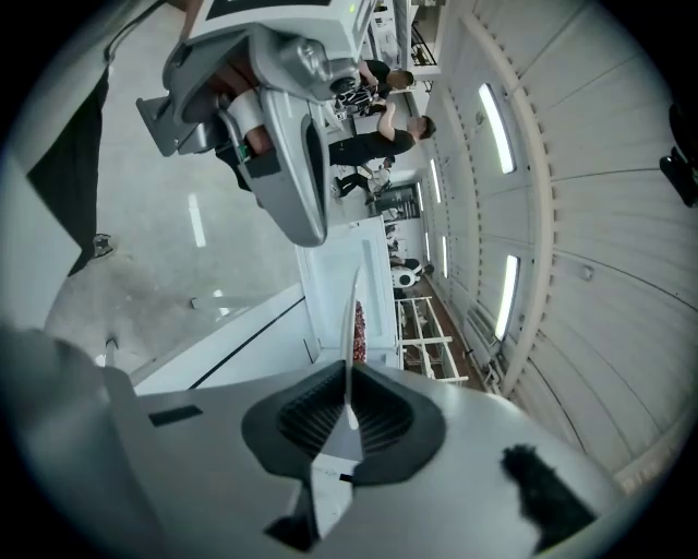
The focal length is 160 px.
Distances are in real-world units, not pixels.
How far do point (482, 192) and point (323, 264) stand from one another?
13.023ft

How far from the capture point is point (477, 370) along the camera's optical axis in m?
2.640

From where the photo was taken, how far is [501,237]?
7.699 feet

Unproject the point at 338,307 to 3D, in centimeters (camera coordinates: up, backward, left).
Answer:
(-8.3, -47.8, 3.7)

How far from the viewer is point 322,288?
48.2 centimetres

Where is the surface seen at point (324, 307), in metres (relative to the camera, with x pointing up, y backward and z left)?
(-0.086, -0.498, 0.082)

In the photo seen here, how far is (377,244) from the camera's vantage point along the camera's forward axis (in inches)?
15.21

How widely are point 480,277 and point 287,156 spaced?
175.66 inches

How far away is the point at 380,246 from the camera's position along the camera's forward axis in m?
0.387

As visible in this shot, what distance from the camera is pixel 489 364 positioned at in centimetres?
230.3

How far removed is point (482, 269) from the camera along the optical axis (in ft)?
10.446

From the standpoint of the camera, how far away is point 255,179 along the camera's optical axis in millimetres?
105

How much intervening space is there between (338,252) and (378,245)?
10.7cm

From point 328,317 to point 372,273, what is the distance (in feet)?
0.660

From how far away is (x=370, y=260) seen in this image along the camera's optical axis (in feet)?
1.327

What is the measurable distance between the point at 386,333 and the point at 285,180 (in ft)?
1.419

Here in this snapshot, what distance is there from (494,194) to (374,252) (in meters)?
3.527

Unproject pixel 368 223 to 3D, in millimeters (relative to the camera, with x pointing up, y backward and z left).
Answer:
(131, -373, -39)
